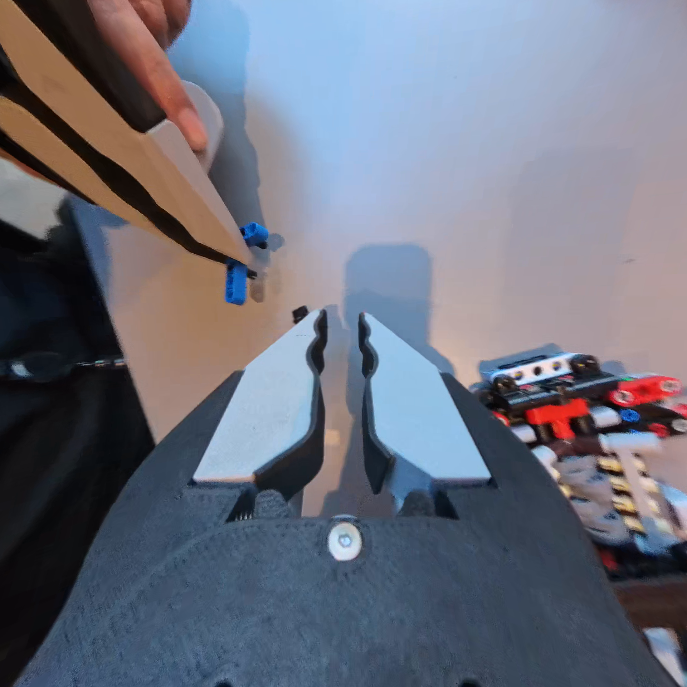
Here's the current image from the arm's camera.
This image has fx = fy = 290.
how far apart pixel (x=601, y=457) and pixel (x=359, y=141)
In mm, please.

197 millimeters

What is the distance between pixel (x=482, y=4) and pixel (x=276, y=329), measured point to point? In mm, please.

208 millimeters

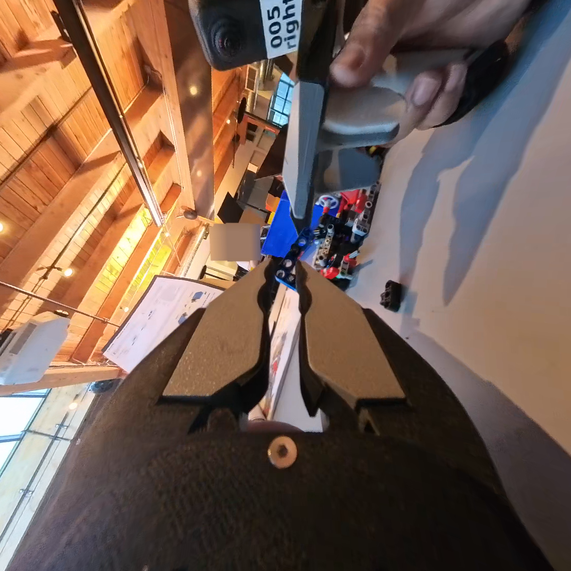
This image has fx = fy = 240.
how far apart pixel (x=158, y=7) and pixel (x=518, y=178)
In mm, please.

4748 millimeters

What is the distance between pixel (x=290, y=154) and pixel (x=518, y=505), measured point to point? In mm, please.

163 millimeters

